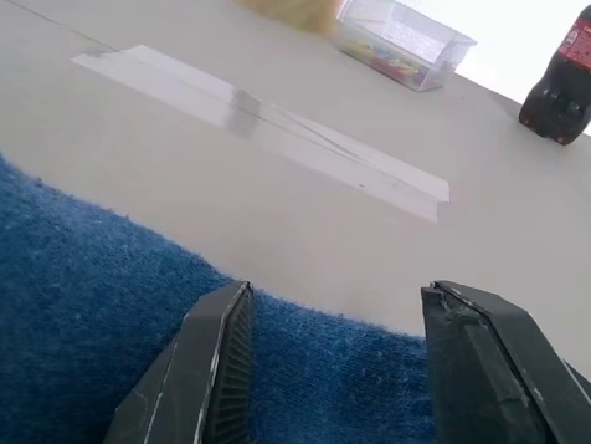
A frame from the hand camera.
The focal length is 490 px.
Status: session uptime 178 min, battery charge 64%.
How far does point 114,373 lie from the point of view of this shot, in mm? Leave out the unit.
Answer: 73
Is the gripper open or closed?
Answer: The gripper is open.
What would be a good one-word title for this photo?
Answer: Tabletop
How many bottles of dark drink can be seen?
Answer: There is one bottle of dark drink.
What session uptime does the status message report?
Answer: The session uptime is 178 min.
Distance of point 183,106 from the lens, in mm? Leave out the unit.
Answer: 203
Which one is closer up, point 417,197 or the spot at 50,361?
Answer: spot at 50,361
What's the z-distance of point 68,218 from the camera, in mm? Leave out the unit.
Answer: 86
